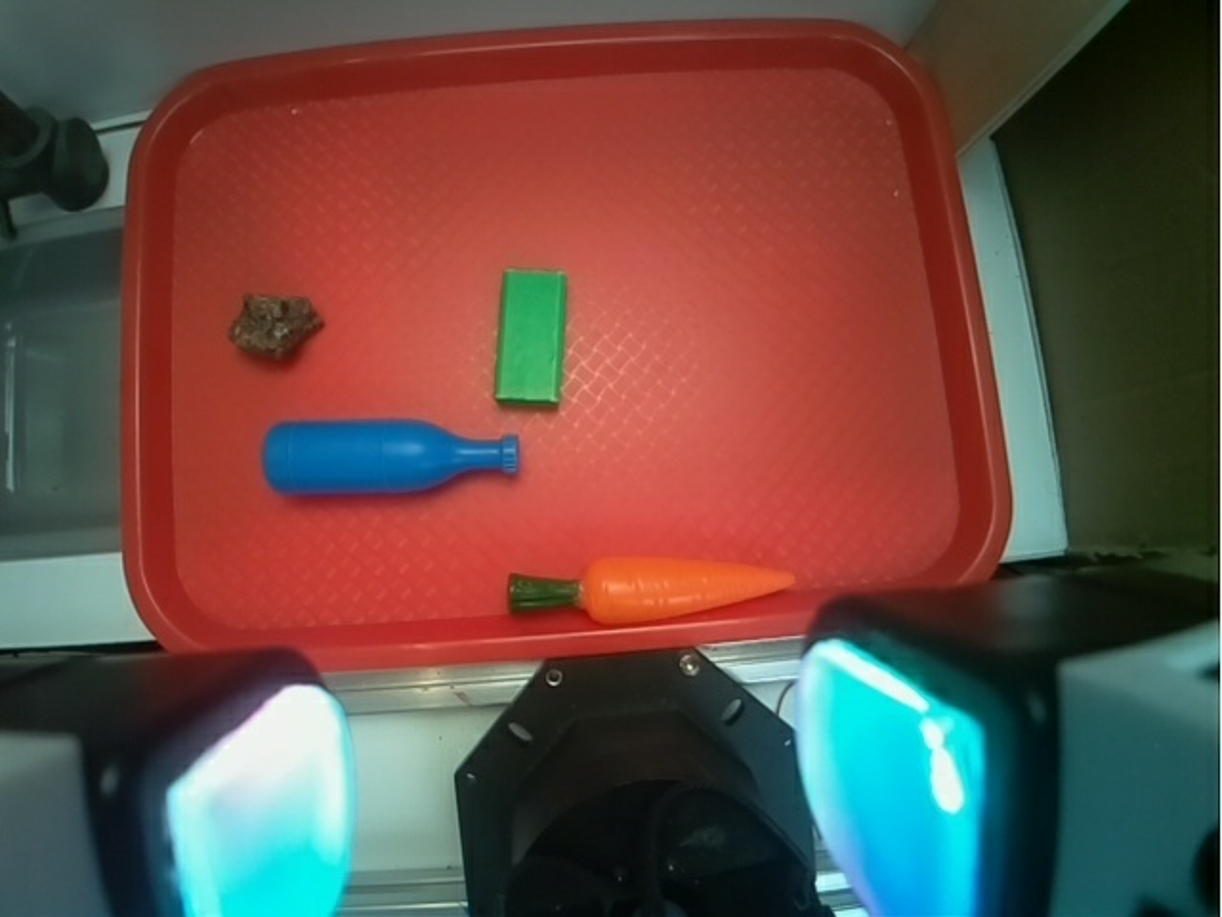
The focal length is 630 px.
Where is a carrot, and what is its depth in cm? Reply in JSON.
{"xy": [659, 585], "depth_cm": 26.6}
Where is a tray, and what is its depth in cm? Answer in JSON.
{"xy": [821, 232], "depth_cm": 29.7}
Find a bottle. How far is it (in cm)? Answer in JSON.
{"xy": [382, 461], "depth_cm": 26.5}
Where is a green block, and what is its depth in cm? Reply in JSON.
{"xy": [533, 335], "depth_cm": 27.8}
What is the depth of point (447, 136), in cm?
29.8
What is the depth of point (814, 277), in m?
0.295
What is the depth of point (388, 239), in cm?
29.3
